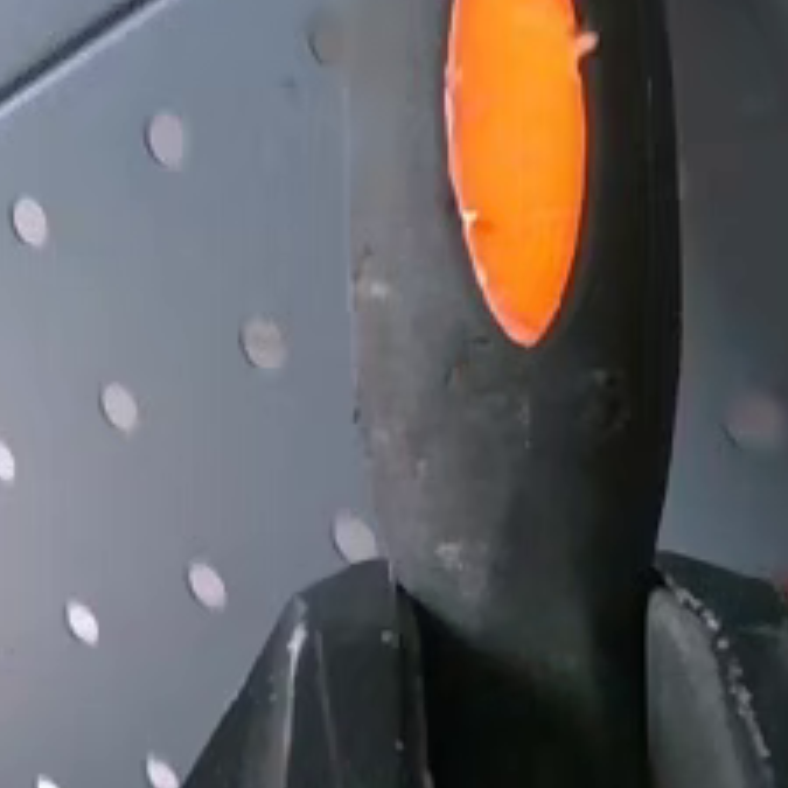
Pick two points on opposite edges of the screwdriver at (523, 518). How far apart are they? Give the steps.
Real span ≈ 1.7 cm
Edge pixels: (380, 522), (657, 516)
Span in pixels = √((657 − 380)² + (522 − 516)²) = 277 px
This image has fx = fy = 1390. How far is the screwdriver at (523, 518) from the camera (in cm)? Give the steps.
Depth = focal length × real span / span in pixels = 1390 × 1.7 / 277 = 8.5 cm
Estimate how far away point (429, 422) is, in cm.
8.6
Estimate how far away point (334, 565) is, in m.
0.153
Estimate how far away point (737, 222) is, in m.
0.116
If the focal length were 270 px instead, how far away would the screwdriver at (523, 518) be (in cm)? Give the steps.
Depth = focal length × real span / span in pixels = 270 × 1.7 / 277 = 1.7 cm
